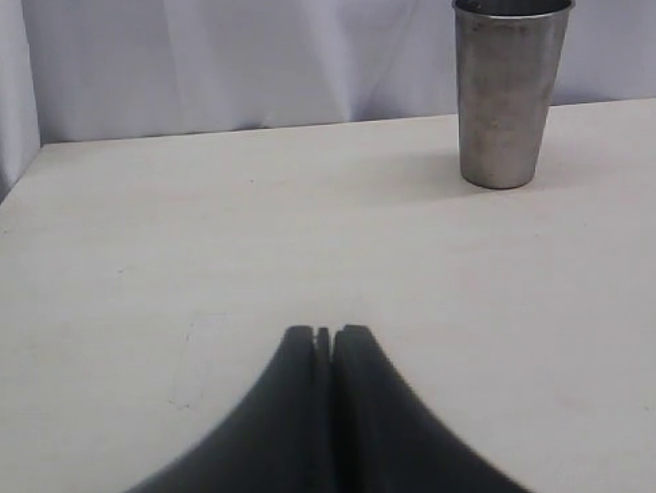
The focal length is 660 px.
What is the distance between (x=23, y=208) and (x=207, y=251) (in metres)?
0.19

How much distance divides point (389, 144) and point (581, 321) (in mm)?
289

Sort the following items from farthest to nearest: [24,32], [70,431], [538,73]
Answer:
[24,32] > [538,73] > [70,431]

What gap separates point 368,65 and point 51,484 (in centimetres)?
47.2

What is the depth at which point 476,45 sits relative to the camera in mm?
479

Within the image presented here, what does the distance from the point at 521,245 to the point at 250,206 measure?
0.735ft

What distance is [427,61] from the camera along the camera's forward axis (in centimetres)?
65.9

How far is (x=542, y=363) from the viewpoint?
1.260ft

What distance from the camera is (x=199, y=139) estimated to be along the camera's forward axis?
0.68m

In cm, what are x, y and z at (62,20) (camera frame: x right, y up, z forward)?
(-24.0, 20.4, 60.1)

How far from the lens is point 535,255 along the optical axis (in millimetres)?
471

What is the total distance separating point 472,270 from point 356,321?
0.10 meters

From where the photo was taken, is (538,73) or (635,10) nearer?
(538,73)

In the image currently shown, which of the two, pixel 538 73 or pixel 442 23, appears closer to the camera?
pixel 538 73

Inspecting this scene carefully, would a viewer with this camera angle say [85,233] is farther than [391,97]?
No

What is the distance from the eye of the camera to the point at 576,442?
338 mm

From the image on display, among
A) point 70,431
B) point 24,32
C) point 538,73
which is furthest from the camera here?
point 24,32

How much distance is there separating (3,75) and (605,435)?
0.55 metres

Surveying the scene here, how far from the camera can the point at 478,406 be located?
1.187 feet

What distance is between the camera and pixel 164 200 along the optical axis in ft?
1.89

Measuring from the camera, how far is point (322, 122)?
0.69m

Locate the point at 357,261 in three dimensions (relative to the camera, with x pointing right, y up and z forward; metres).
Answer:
(0.022, -0.011, 0.482)

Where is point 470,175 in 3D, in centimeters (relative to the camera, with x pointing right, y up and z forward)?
(12.2, 6.1, 56.2)
